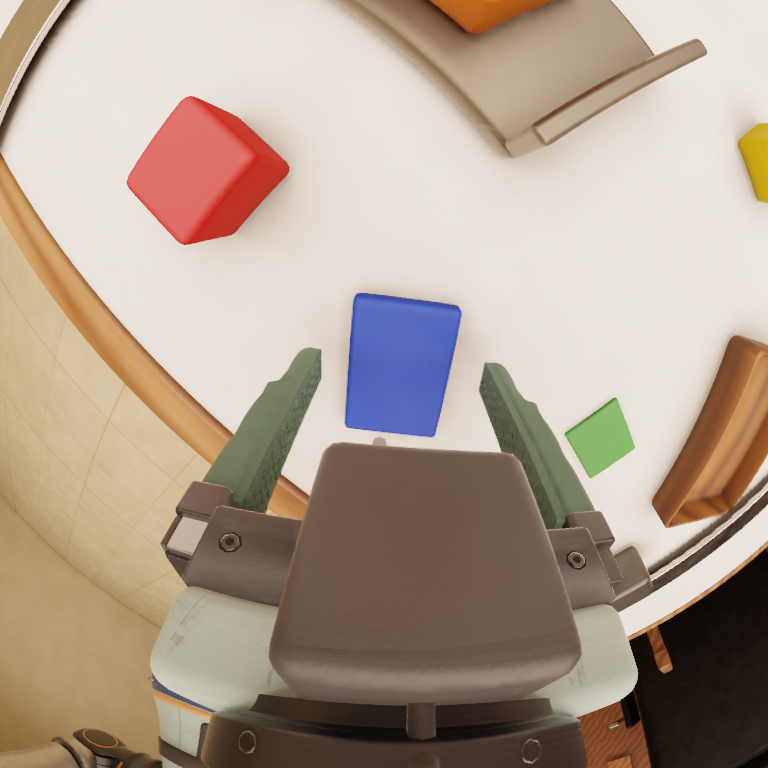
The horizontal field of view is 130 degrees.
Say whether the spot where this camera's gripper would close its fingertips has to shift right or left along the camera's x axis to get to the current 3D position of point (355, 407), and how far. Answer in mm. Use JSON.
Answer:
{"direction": "left", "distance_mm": 25}

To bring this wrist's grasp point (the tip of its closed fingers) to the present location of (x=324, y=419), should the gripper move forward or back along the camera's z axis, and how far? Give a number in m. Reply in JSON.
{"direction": "forward", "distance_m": 0.042}

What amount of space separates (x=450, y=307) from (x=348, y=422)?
8.7 centimetres

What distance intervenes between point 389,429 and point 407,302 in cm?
7.5

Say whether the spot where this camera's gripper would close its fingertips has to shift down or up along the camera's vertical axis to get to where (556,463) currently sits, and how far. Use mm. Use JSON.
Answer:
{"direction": "down", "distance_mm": 32}

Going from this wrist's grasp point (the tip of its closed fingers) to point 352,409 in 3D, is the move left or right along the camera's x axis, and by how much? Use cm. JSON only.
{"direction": "left", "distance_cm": 2.7}

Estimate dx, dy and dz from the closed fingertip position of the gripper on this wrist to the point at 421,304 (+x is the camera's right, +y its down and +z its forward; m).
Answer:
(0.009, -0.032, -0.006)

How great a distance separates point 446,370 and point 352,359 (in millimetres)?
50

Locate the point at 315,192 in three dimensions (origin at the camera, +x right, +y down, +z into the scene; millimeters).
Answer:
(-34, -94, 147)

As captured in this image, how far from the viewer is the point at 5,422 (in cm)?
142.0

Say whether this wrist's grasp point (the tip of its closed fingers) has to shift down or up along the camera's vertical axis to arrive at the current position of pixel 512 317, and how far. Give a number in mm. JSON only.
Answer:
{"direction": "up", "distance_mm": 29}

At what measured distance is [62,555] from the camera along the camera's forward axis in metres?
2.485

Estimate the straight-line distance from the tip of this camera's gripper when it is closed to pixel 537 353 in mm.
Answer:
82

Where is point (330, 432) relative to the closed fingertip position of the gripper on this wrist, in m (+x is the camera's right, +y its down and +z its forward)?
(-0.044, 0.038, 0.047)

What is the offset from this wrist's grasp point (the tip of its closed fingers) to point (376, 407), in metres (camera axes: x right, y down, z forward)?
(-0.013, 0.020, 0.022)

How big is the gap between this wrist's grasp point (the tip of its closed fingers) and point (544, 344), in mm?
85

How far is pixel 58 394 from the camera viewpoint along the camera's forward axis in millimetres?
1228

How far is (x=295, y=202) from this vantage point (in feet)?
0.490

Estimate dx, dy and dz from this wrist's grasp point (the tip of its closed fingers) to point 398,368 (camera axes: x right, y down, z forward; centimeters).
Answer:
(-0.1, -0.1, 0.9)

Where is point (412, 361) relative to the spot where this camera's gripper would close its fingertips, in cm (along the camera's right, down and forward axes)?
(0.6, -0.5, 0.7)
